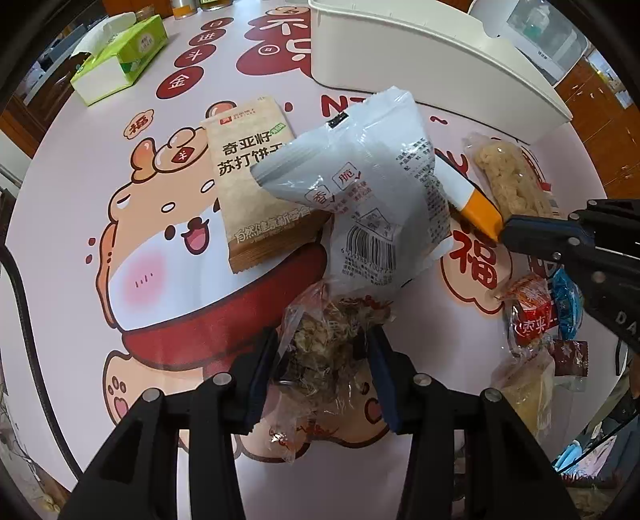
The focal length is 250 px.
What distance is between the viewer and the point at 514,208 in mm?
145

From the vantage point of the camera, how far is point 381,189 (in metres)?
0.090

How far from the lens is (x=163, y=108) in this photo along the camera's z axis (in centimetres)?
16.4

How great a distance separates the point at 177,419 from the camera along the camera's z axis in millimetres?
61

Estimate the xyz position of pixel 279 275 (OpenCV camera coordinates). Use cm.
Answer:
(-2.2, 0.2, 14.1)

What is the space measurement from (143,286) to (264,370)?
0.108 m

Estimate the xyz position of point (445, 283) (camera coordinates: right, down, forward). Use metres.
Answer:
(0.086, 0.008, 0.150)

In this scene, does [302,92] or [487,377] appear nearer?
[487,377]

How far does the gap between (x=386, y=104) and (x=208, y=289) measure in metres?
0.144

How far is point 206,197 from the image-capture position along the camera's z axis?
147 mm

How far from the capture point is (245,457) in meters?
0.115

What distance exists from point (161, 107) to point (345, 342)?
260 mm

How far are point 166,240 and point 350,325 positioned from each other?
0.127m

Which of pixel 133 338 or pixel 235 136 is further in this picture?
pixel 235 136

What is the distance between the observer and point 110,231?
0.136 m

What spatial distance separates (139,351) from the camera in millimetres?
122

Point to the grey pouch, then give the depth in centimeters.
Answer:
(376,192), 9.1 centimeters

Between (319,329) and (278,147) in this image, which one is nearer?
(319,329)
